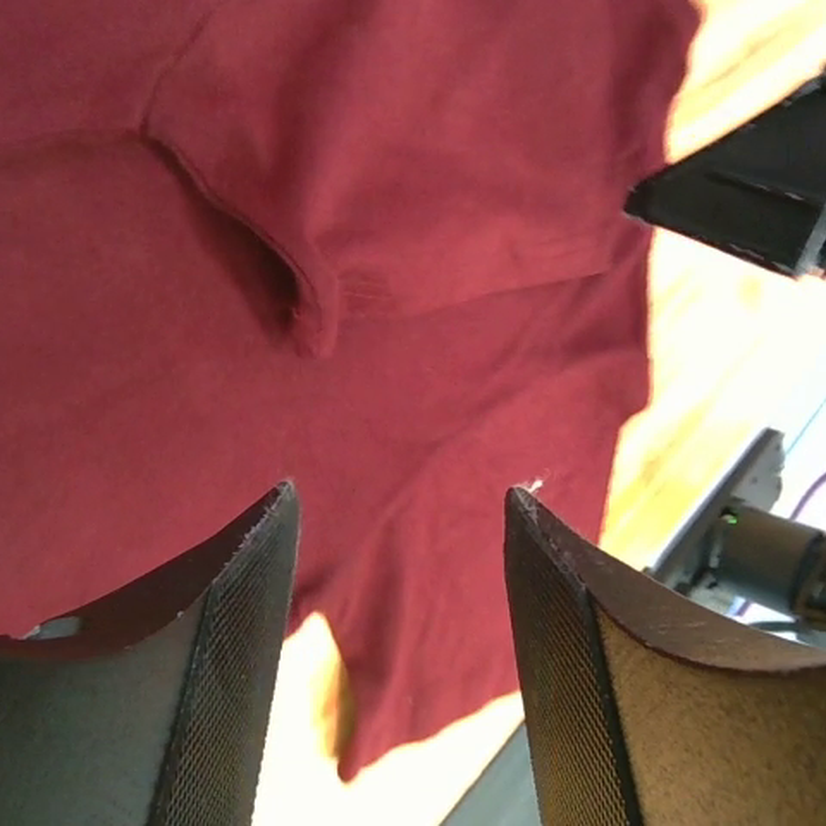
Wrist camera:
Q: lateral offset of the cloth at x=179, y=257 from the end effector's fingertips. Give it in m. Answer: 0.062 m left
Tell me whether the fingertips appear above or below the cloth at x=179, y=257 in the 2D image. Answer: below
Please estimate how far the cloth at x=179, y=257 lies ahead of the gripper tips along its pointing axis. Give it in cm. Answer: 7.3 cm
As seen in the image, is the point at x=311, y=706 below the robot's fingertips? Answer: yes
